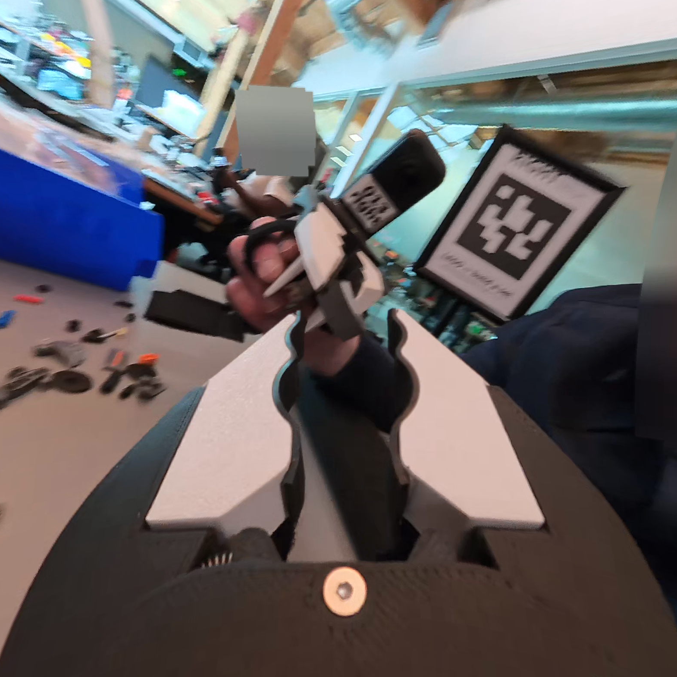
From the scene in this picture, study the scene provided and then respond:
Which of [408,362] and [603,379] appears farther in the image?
[603,379]

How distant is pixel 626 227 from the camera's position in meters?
2.718

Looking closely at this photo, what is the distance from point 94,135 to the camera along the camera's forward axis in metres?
1.375

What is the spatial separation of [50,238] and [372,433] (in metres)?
0.383

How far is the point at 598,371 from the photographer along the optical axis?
1.087ft

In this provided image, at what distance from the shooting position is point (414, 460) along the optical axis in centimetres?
7.1

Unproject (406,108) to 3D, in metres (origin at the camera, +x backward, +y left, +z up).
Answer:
(-4.158, -0.806, 2.691)

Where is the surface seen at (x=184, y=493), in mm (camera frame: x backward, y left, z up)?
(-66, 29, -30)

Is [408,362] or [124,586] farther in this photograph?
[408,362]

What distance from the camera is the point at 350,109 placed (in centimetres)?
468.3

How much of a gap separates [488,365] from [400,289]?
409.0cm

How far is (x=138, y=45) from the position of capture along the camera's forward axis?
508.7 centimetres

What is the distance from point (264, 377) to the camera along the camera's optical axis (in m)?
0.096

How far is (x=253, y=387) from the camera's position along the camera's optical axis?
0.093 metres

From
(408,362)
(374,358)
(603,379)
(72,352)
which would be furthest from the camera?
(374,358)

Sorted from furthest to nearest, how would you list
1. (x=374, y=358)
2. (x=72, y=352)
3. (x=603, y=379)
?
(x=374, y=358) > (x=603, y=379) > (x=72, y=352)

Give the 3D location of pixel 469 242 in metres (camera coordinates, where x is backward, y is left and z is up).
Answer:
(-0.701, -0.266, 0.191)

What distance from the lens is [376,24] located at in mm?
4019

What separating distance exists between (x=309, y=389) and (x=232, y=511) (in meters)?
0.349

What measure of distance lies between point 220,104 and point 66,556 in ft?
20.389

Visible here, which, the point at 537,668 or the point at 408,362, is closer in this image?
the point at 537,668

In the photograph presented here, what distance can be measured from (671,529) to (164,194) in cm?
161.1

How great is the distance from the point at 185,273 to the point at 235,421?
56.2 cm
